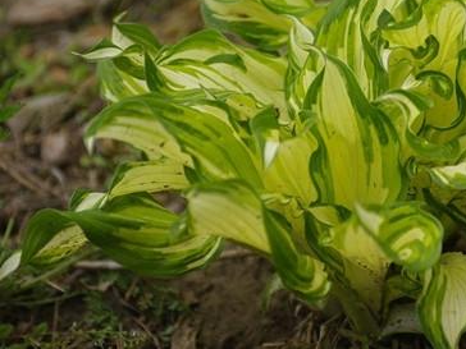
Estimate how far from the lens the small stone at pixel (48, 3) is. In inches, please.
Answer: Around 43.6 inches.
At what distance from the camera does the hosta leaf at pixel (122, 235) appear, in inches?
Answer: Approximately 29.4 inches.
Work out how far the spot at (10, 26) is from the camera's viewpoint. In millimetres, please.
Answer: 1085 millimetres.
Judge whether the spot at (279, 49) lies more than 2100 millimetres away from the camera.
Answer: Nope
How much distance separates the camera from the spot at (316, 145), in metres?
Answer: That's 0.755 metres.
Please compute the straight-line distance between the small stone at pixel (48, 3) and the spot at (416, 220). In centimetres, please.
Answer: 48.2 centimetres
